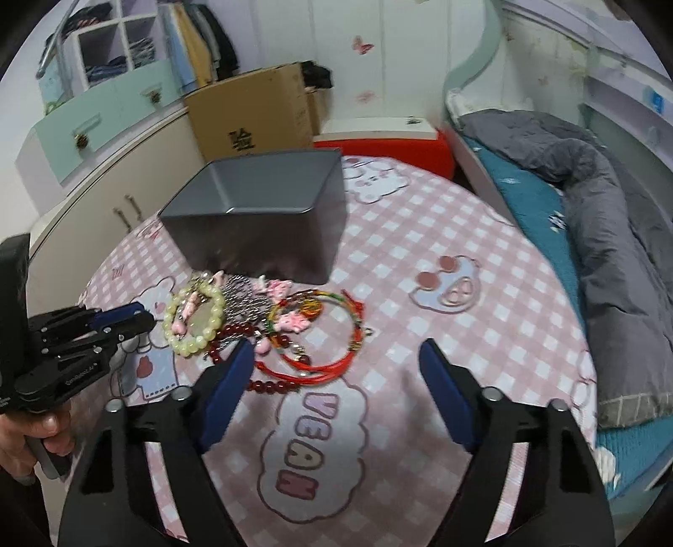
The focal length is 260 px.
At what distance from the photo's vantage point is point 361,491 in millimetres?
102

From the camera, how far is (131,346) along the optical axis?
17.3 centimetres

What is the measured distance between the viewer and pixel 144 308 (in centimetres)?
20.0

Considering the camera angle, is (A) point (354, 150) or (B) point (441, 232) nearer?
(B) point (441, 232)

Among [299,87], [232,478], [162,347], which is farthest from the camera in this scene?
[299,87]

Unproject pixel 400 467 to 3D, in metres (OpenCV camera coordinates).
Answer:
(0.035, 0.104, 0.108)

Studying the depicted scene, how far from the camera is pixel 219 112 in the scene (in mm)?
814

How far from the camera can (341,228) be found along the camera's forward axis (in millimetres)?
222

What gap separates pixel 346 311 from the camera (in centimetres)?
17.9

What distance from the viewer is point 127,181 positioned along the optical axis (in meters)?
0.608

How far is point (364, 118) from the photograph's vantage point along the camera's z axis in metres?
1.402

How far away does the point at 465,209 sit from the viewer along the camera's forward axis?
0.236 meters

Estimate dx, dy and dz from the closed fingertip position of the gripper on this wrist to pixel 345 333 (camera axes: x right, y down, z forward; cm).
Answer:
(0.5, 0.2, 3.9)

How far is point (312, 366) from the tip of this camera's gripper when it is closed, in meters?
0.030

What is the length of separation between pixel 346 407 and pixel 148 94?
1.227m

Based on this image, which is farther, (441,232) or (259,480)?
(441,232)

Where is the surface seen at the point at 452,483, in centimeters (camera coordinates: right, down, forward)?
(6.3, 11.4, 9.6)

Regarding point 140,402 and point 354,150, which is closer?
point 140,402

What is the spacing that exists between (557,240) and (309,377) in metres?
0.808

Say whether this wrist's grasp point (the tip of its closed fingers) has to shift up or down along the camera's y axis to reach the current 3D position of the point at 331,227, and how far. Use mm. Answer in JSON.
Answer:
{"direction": "up", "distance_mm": 71}

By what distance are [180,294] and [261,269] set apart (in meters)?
0.080

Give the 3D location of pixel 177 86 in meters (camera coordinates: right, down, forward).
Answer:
(-0.723, -0.861, 0.785)

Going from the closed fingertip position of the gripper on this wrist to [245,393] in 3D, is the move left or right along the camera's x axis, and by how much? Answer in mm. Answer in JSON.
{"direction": "left", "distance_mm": 58}

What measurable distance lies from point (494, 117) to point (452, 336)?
1408 mm

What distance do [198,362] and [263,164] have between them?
0.182 metres

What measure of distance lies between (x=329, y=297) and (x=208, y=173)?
0.180 m

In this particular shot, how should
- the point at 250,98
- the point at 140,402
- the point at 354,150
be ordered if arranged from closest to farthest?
the point at 140,402, the point at 250,98, the point at 354,150
